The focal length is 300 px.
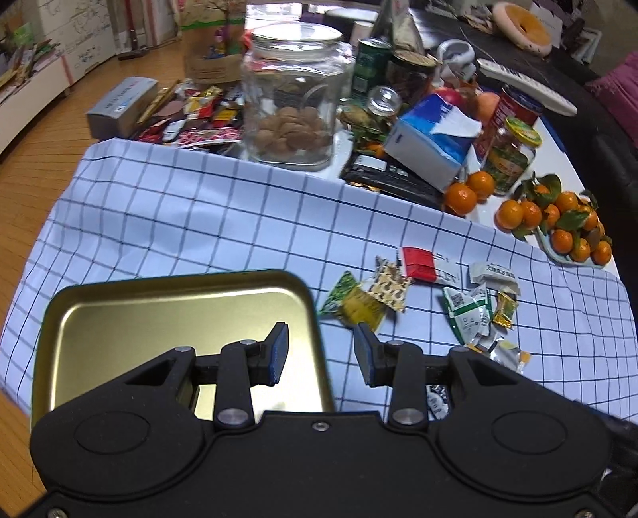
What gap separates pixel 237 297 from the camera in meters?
0.287

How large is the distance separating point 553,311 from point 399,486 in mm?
405

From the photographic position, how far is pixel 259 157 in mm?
382

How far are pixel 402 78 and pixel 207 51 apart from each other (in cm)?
35.1

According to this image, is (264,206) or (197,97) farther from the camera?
(197,97)

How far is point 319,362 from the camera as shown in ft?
0.840

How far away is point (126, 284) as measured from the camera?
10.07 inches

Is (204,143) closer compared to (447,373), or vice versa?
(447,373)

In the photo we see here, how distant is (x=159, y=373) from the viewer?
80 millimetres

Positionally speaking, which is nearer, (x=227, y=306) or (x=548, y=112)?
(x=227, y=306)

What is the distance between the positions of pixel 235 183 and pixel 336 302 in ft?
0.575

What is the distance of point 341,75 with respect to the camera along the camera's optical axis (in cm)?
29.3

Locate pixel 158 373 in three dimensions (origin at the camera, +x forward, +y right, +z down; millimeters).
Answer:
(80, -52, 36)

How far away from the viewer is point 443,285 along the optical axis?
31.8 centimetres

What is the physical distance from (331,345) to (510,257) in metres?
0.266

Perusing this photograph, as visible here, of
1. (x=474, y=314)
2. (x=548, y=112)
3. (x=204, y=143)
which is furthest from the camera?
(x=548, y=112)

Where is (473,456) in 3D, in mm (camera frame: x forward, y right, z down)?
(43, 30, 39)

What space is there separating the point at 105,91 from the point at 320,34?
5.382 ft

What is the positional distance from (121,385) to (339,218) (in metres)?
0.290

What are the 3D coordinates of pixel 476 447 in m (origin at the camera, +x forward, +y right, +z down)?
(0.045, 0.031, 0.038)

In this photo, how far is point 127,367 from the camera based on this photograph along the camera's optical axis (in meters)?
0.233

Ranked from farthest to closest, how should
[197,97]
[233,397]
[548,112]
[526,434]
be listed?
[548,112], [197,97], [233,397], [526,434]

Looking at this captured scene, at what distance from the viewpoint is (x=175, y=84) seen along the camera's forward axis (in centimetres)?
39.5
